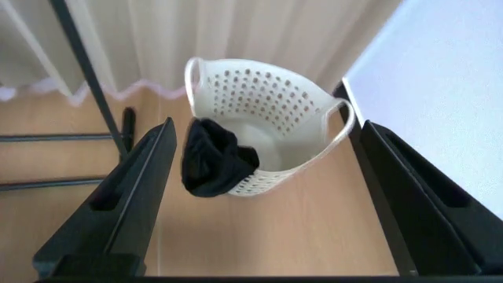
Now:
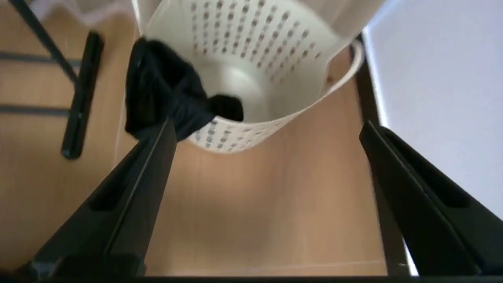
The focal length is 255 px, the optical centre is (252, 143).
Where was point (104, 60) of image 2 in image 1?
[139, 129]
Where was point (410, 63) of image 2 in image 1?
[383, 105]
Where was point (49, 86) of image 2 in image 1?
[96, 157]
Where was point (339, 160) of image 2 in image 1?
[341, 187]
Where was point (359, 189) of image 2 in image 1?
[362, 209]
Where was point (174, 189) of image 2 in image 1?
[213, 231]
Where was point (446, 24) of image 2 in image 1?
[404, 78]
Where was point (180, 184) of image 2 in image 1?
[218, 226]
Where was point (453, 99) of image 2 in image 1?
[420, 131]
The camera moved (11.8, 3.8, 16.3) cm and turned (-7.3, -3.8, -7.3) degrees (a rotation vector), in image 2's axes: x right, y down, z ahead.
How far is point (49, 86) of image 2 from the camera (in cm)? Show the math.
Match in image 1: (96, 157)
Lens distortion: too large to triangulate
Estimated depth ~ 70.9 cm
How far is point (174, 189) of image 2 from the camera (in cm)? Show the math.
Match in image 1: (213, 231)
Lens distortion: small
Without the rotation = (213, 231) rotated by (7.3, 3.8, 7.3) degrees = (223, 191)
Disparity in x = 223 - 174 = 49 px
Pixels from centre = 223 - 252 = -29 px
Depth = (focal length * move right - pixels from centre * move ahead) / disparity = (255 * 11.8 - (-29) * 16.3) / 49 = (3009 - (-472.7)) / 49 = 3481.7 / 49 = 71.1 cm
